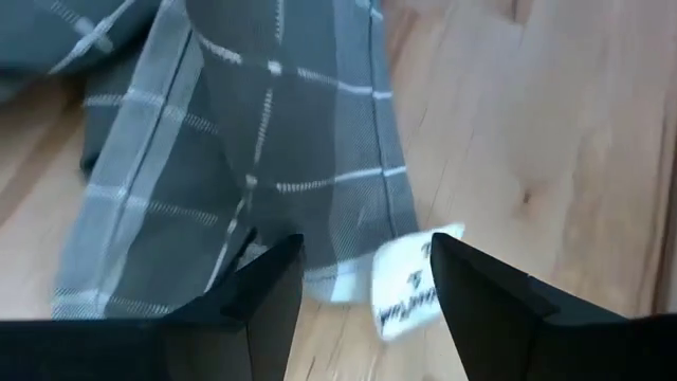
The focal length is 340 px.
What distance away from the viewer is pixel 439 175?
163 mm

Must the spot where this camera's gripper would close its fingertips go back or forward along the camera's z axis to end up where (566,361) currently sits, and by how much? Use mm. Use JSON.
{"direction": "back", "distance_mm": 57}

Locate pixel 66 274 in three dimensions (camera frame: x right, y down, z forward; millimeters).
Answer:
(-94, 29, 117)

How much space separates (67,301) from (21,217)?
0.127 ft

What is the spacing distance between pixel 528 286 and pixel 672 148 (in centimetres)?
19.9

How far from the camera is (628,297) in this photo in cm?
16.3

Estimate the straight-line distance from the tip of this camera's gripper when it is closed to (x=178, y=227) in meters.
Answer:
0.073

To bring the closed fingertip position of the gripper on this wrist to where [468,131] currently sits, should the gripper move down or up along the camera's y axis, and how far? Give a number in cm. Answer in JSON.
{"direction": "up", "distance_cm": 4.9}

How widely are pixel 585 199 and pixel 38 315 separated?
0.791 feet

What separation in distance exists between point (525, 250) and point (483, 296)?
0.336 feet

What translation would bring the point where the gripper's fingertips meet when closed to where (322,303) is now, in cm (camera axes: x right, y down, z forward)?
(-1.7, 2.5, 2.6)

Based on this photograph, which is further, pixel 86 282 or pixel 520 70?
pixel 520 70

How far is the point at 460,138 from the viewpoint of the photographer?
0.560ft

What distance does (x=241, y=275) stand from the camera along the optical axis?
0.242 ft

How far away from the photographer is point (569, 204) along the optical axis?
0.564 feet

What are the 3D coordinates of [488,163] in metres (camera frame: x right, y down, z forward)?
(0.074, -0.014, 0.170)

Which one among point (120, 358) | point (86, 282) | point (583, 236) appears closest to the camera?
point (120, 358)

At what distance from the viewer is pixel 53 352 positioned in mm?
33

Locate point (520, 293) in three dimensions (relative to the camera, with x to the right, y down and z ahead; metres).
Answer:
(0.036, 0.020, 0.067)

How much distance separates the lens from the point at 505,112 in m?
0.180

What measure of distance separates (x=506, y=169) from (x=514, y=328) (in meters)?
0.123

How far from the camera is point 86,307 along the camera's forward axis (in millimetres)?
116

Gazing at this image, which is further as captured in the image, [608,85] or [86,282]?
[608,85]

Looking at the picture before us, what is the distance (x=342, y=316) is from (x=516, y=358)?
0.081 meters

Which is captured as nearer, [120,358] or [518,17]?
[120,358]

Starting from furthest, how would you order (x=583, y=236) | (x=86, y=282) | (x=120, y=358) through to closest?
(x=583, y=236) → (x=86, y=282) → (x=120, y=358)

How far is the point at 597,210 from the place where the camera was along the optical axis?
17.4cm
